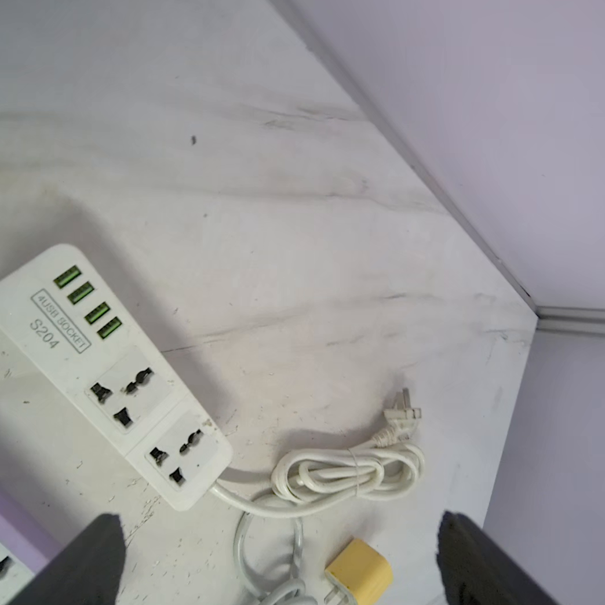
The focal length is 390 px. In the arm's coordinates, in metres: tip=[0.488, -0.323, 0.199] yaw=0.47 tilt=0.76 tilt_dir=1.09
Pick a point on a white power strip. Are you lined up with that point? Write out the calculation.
White power strip: at (112, 375)
Where the gripper would land if lowered straight down: (122, 400)
Error right in the picture: about -0.004 m
Error up in the picture: about 0.013 m
Picture right, in the arm's axes = (cos(yaw), sin(yaw)) = (cos(0.47), sin(0.47)) = (0.892, 0.453)
Picture up, in the arm's axes = (-sin(yaw), cos(yaw)) = (-0.453, 0.892)
Move = error right * picture right + error up * picture up = -0.004 * (0.892, 0.453) + 0.013 * (-0.453, 0.892) = (-0.009, 0.010) m
Goal = tip + move = (0.488, -0.323) + (-0.009, 0.010) = (0.479, -0.313) m
Distance to move = sqrt((-0.009)^2 + 0.010^2) = 0.013 m
Lined up (within 0.02 m)? 0.013 < 0.02, so yes
